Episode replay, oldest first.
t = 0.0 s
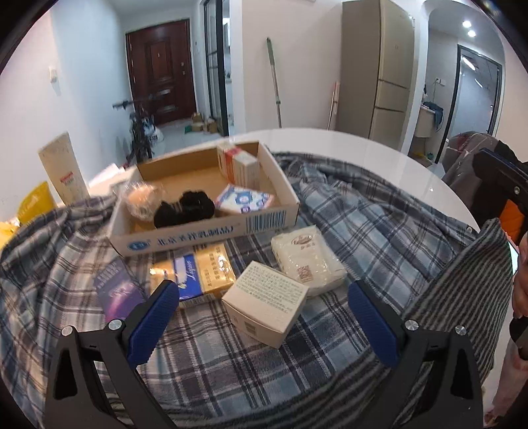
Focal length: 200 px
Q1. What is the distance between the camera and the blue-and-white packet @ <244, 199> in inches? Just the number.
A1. 10.3

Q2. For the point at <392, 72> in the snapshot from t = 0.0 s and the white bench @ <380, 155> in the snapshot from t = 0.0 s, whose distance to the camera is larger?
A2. point at <392, 72> in the snapshot from t = 0.0 s

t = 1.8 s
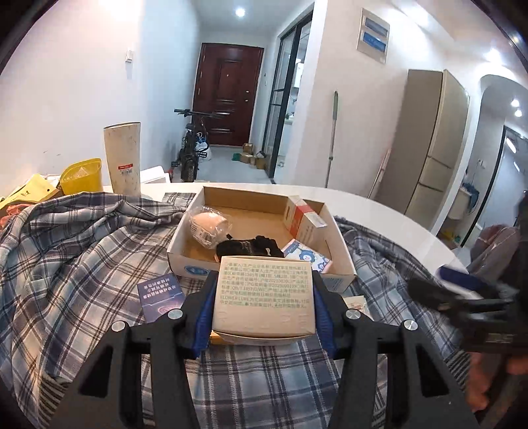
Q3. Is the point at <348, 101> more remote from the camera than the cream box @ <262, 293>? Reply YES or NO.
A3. YES

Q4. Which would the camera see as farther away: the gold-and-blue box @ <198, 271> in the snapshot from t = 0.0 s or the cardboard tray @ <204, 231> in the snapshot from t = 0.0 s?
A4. cardboard tray

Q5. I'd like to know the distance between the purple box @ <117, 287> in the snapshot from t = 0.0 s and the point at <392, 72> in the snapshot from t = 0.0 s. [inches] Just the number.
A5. 77.9

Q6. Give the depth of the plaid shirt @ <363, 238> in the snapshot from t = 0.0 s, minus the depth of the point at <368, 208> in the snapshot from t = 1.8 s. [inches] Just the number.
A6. -12.5

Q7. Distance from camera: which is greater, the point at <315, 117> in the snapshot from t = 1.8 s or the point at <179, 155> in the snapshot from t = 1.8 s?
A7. point at <179, 155> in the snapshot from t = 1.8 s

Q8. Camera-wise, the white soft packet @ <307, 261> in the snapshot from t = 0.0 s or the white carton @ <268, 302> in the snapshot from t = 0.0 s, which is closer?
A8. white carton

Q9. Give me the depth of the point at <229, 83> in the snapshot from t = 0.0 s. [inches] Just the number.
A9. 79.2

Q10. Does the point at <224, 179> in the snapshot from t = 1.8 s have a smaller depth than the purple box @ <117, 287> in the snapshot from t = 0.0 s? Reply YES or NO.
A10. NO

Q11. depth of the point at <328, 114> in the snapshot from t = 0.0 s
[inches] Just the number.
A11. 66.6

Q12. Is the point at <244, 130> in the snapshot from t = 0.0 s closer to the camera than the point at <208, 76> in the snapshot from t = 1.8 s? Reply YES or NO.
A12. YES

